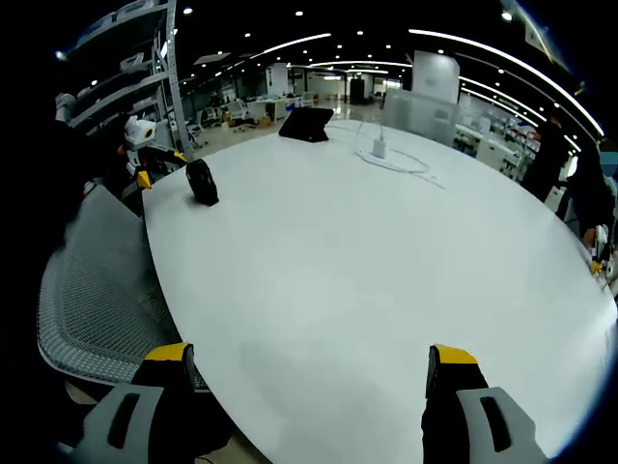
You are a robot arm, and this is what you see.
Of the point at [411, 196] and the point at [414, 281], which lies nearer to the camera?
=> The point at [414, 281]
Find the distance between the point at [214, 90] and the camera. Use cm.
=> 394.3 cm
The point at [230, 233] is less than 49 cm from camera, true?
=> Yes
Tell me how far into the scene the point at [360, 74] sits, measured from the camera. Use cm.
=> 426.4 cm
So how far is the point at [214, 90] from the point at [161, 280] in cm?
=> 613.2 cm
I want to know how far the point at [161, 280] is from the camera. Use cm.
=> 24.2 cm
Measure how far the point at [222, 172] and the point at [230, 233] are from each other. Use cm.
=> 27.5 cm
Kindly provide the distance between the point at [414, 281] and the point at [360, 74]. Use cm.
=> 653.0 cm
